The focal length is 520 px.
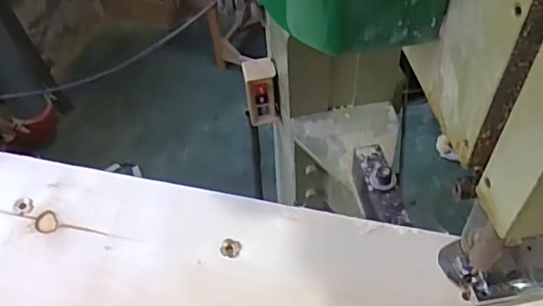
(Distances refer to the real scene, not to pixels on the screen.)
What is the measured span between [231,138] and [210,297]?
1440mm

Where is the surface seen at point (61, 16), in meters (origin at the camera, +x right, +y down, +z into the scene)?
(-0.834, -0.542, 2.060)

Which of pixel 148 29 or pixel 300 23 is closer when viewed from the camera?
pixel 300 23

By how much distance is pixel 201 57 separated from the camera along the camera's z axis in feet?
6.599

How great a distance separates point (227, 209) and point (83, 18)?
1969 mm

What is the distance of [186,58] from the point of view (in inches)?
78.24

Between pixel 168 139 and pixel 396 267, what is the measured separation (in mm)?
1512

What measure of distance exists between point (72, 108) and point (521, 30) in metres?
1.898

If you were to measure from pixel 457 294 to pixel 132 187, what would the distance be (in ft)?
0.975

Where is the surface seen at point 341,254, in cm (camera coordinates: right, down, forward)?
(6.0, 8.6, 43.8)

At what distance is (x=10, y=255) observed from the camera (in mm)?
452

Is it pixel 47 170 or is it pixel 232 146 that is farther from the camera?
pixel 232 146

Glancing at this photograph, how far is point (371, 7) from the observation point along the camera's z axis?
26.9cm

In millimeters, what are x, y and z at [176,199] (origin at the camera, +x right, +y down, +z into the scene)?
(-87, 42, 470)

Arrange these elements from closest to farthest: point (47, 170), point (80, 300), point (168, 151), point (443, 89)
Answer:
1. point (443, 89)
2. point (80, 300)
3. point (47, 170)
4. point (168, 151)

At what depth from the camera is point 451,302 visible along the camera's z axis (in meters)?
0.416

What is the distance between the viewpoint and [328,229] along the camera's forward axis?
44.9 cm

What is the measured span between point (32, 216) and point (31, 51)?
1.448 metres

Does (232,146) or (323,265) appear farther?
(232,146)

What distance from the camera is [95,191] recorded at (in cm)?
48.1

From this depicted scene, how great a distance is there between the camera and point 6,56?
1544 millimetres

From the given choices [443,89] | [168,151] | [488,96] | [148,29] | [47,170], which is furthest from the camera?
[148,29]

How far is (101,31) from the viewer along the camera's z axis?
2223 mm
